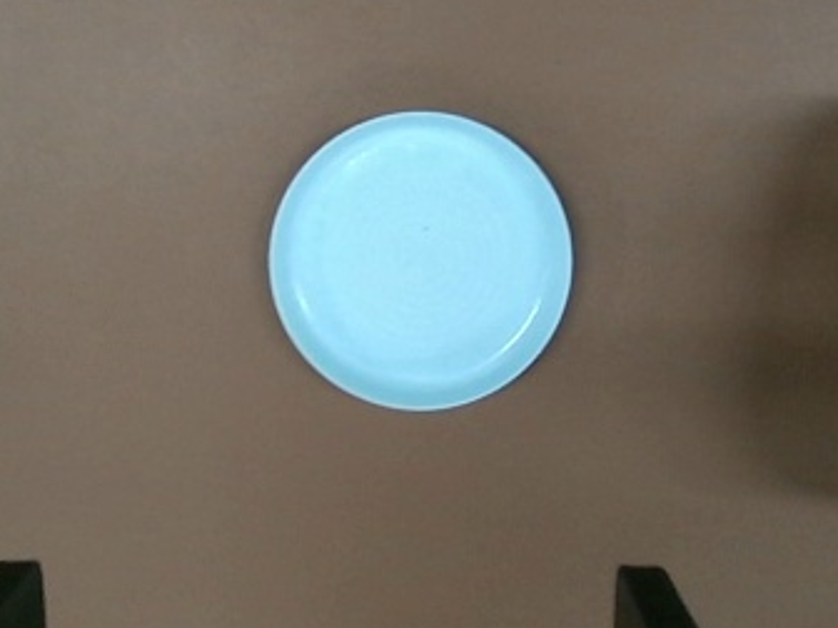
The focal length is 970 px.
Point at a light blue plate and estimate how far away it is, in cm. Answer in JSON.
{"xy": [422, 233], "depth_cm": 60.4}
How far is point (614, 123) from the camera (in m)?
0.60
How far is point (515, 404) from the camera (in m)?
0.62
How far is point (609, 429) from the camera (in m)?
0.62
